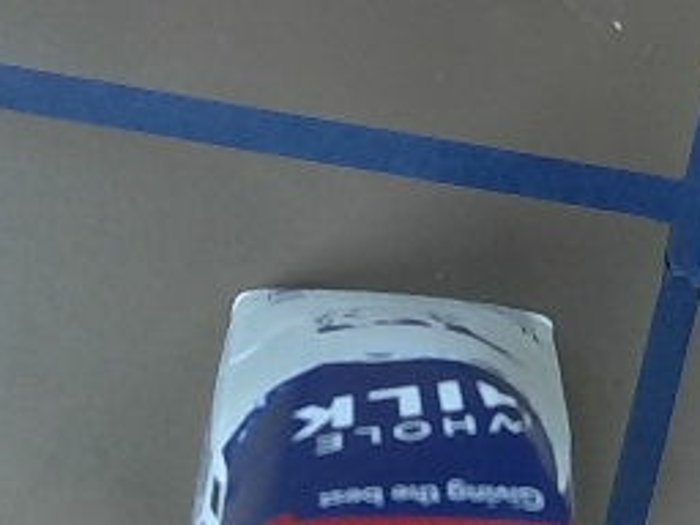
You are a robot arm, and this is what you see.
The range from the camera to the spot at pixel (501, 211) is 11.4 inches.
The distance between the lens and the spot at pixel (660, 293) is 11.6 inches.
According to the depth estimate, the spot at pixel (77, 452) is 12.0 inches from the camera.
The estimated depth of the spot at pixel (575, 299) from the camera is 11.6 inches.
